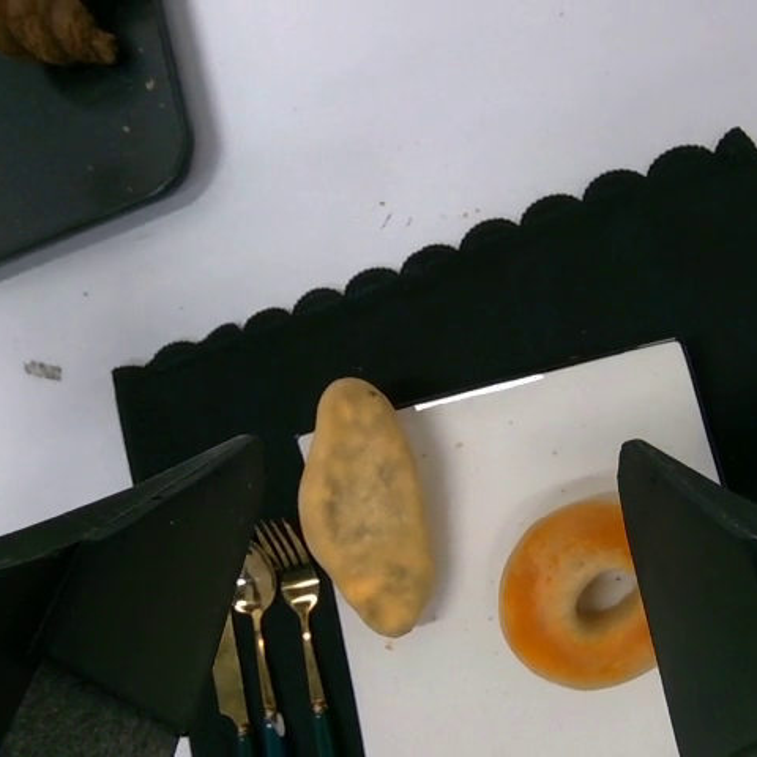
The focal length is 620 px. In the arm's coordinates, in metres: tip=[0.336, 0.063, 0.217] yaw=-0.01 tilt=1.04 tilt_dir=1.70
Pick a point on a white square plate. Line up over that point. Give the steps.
White square plate: at (519, 450)
Spot straight below the gripper: (535, 461)
Error right in the image: about -0.008 m
Error up in the image: about 0.006 m
Image right, in the arm's axes = (cos(yaw), sin(yaw)) = (cos(-0.01), sin(-0.01)) = (1.000, -0.010)
Image up, in the arm's axes = (-sin(yaw), cos(yaw)) = (0.010, 1.000)
Move = error right * image right + error up * image up = -0.008 * (1.000, -0.010) + 0.006 * (0.010, 1.000) = (-0.008, 0.006) m
New position = tip + move = (0.336, 0.063) + (-0.008, 0.006) = (0.328, 0.069) m
Distance to move = sqrt((-0.008)^2 + 0.006^2) = 0.010 m
Lined up already (within 0.02 m)? 0.010 < 0.02, so yes
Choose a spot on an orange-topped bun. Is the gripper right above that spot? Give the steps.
Orange-topped bun: at (579, 647)
Spot straight below the gripper: (535, 461)
Error right in the image: about 0.023 m
Error up in the image: about -0.085 m
Image right, in the arm's axes = (cos(yaw), sin(yaw)) = (cos(-0.01), sin(-0.01)) = (1.000, -0.010)
Image up, in the arm's axes = (-sin(yaw), cos(yaw)) = (0.010, 1.000)
Move = error right * image right + error up * image up = 0.023 * (1.000, -0.010) + (-0.085) * (0.010, 1.000) = (0.022, -0.085) m
New position = tip + move = (0.336, 0.063) + (0.022, -0.085) = (0.358, -0.022) m
Distance to move = sqrt(0.022^2 + (-0.085)^2) = 0.088 m
Lined up (within 0.02 m)? 0.088 >= 0.02, so no
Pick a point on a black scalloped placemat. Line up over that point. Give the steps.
Black scalloped placemat: at (737, 251)
Spot straight below the gripper: (535, 461)
Error right in the image: about 0.108 m
Error up in the image: about 0.109 m
Image right, in the arm's axes = (cos(yaw), sin(yaw)) = (cos(-0.01), sin(-0.01)) = (1.000, -0.010)
Image up, in the arm's axes = (-sin(yaw), cos(yaw)) = (0.010, 1.000)
Move = error right * image right + error up * image up = 0.108 * (1.000, -0.010) + 0.109 * (0.010, 1.000) = (0.109, 0.108) m
New position = tip + move = (0.336, 0.063) + (0.109, 0.108) = (0.445, 0.171) m
Distance to move = sqrt(0.109^2 + 0.108^2) = 0.153 m
Lined up already (within 0.02 m)? 0.153 >= 0.02, so no
